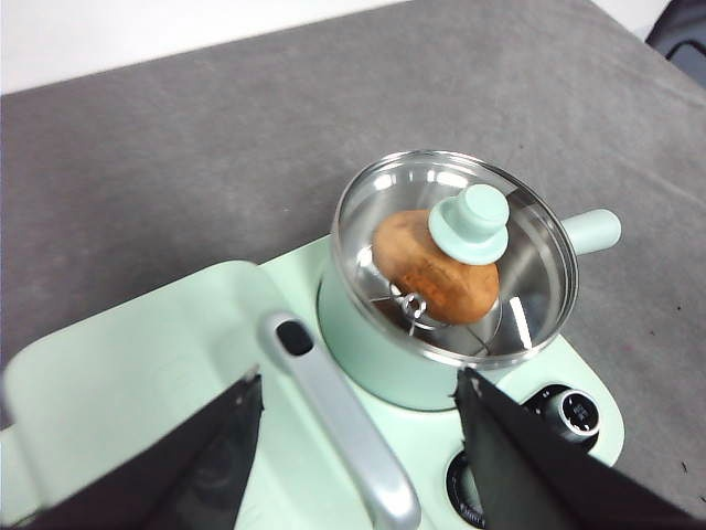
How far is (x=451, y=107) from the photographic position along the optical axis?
618 mm

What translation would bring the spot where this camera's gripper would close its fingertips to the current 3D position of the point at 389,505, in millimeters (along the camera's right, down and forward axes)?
(13, 89, 126)

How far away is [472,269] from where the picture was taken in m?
0.304

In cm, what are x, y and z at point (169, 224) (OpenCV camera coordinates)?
(-17.2, -3.7, 45.0)

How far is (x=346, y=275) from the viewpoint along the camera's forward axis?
29.1cm

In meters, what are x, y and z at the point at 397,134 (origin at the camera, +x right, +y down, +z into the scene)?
(0.042, -0.151, 0.574)

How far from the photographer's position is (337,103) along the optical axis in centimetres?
58.1

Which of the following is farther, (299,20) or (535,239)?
(299,20)

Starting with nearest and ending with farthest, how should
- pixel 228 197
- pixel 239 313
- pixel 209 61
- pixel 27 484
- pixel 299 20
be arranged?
pixel 27 484 → pixel 239 313 → pixel 228 197 → pixel 209 61 → pixel 299 20

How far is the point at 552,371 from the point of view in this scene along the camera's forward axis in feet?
1.252

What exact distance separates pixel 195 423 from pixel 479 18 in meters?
0.779

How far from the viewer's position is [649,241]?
0.560 metres

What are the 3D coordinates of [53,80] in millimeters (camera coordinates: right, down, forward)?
(-315, -190, 514)

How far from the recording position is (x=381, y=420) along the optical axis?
0.336 meters

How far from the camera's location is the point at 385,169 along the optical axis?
1.106 feet

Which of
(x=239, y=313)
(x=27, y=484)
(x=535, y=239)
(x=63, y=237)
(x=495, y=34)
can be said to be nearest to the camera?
(x=27, y=484)

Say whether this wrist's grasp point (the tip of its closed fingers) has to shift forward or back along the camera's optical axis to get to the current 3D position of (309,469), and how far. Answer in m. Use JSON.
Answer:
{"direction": "forward", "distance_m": 0.158}

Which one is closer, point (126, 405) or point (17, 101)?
point (126, 405)

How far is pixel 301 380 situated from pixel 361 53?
19.50 inches

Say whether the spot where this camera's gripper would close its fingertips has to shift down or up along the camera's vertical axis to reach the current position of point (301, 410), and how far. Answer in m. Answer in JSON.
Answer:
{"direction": "down", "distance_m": 0.056}

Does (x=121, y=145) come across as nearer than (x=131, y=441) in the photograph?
No

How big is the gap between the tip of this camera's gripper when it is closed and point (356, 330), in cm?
17.7

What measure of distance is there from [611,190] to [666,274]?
0.116m

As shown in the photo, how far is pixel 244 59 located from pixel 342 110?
13.3 cm

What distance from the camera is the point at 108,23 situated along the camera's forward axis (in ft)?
1.650

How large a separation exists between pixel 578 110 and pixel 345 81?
1.019ft

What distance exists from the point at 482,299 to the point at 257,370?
0.474ft
